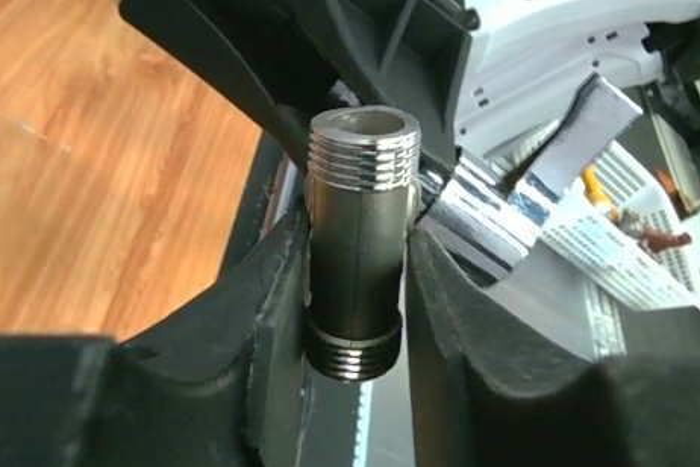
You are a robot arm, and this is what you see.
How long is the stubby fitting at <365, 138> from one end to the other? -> About 5.5 centimetres, I think.
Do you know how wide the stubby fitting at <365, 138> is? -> Around 1.8 centimetres across.
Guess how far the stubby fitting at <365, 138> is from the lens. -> It's roughly 12.1 centimetres from the lens.
